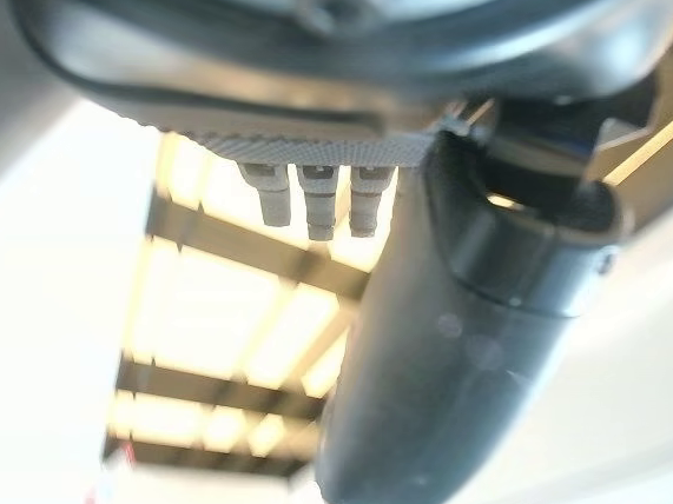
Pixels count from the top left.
how far between the spot at pixel (x=464, y=422) and the spot at pixel (x=395, y=140)
Measure in mm.
57 millimeters
The spot at pixel (x=516, y=372) is how far from the camera, in mm?
59 millimeters
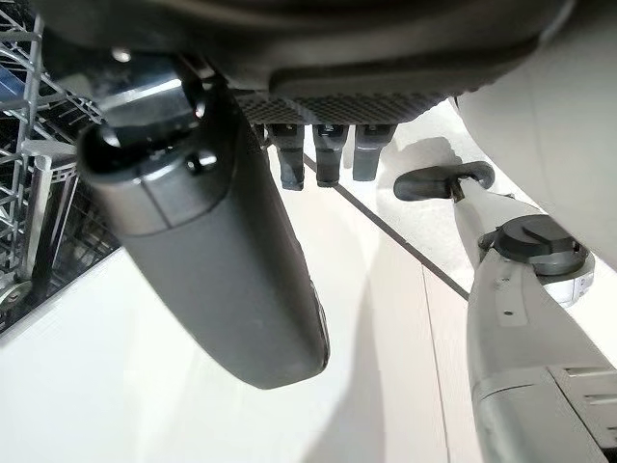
how far between the spot at pixel (x=391, y=203) and the spot at pixel (x=242, y=236)
Measure in mm.
793 millimeters
The spot at pixel (x=242, y=236) is how far from the camera, in mm?
53 millimeters
